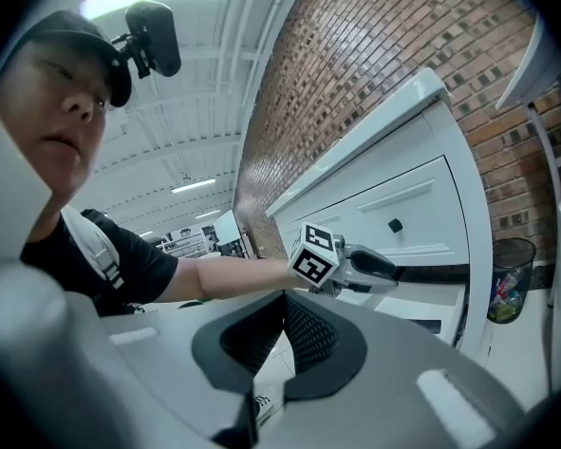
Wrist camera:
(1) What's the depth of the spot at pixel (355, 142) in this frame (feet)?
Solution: 0.9 ft
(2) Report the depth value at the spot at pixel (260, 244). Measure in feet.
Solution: 11.7 ft
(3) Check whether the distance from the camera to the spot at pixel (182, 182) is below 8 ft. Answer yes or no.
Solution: no
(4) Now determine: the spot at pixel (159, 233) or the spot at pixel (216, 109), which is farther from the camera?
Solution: the spot at pixel (159, 233)
